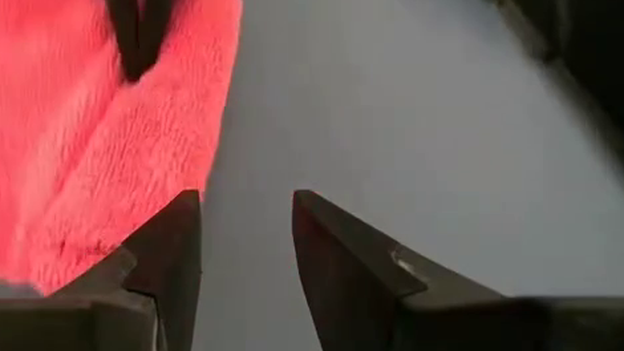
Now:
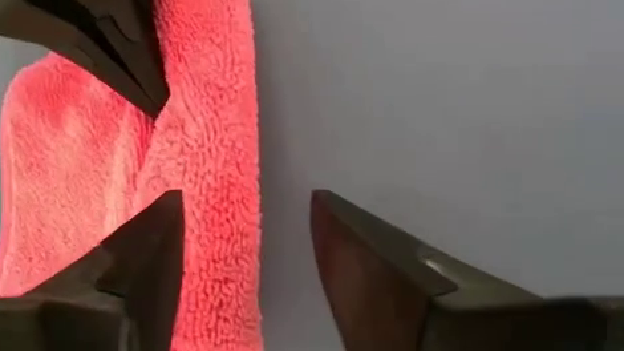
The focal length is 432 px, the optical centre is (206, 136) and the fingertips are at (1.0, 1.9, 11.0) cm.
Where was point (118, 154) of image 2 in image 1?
[80, 86]
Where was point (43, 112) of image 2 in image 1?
[9, 13]
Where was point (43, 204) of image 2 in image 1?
out of view
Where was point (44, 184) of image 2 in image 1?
out of view
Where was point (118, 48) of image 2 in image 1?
[140, 4]
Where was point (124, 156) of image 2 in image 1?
[86, 89]
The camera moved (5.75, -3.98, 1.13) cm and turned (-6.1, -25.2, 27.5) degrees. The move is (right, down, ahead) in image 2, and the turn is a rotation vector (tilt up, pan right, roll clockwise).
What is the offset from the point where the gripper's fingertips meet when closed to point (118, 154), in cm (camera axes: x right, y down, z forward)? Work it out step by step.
In image 1: (80, 86)
Lens distortion: small
Corrected for the turn = (80, 86) rotated by (6.1, 25.2, -27.5) degrees = (247, 61)
Shift in x = 247 - 118 = 129 px
Pixels from centre = 247 - 206 = 41 px
Depth = (focal length × move right - pixels from centre × move ahead) / shift = (432 × 5.75 - 41 × 1.13) / 129 = (2484 - 46.33) / 129 = 2437.67 / 129 = 18.9 cm
Right of the camera = (x - centre x) × depth / focal length = (118 - 206) × 18.9 / 432 = -3.8 cm
Down from the camera = (y - centre y) × depth / focal length = (154 - 136) × 18.9 / 432 = 0.8 cm
Offset = (right, down, depth) - fingertips = (-3.8, 0.8, 18.9) - (1.0, 1.9, 11.0) = (-4.8, -1.1, 7.9) cm
Would closing now pinch that exact spot? no
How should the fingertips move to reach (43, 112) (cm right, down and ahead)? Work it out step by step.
In image 1: (9, 13)
Lens distortion: small
Corrected for the turn = (9, 13) rotated by (6.1, 25.2, -27.5) degrees = (162, 34)
Shift in x = 162 - 43 = 119 px
Pixels from centre = 162 - 206 = -44 px
Depth = (focal length × move right - pixels from centre × move ahead) / shift = (432 × 5.75 - (-44) × 1.13) / 119 = (2484 - (-49.72)) / 119 = 2533.72 / 119 = 21.3 cm
Right of the camera = (x - centre x) × depth / focal length = (43 - 206) × 21.3 / 432 = -8.0 cm
Down from the camera = (y - centre y) × depth / focal length = (112 - 136) × 21.3 / 432 = -1.2 cm
Offset = (right, down, depth) - fingertips = (-8.0, -1.2, 21.3) - (1.0, 1.9, 11.0) = (-9.0, -3.1, 10.3) cm
Would closing now pinch that exact spot? no
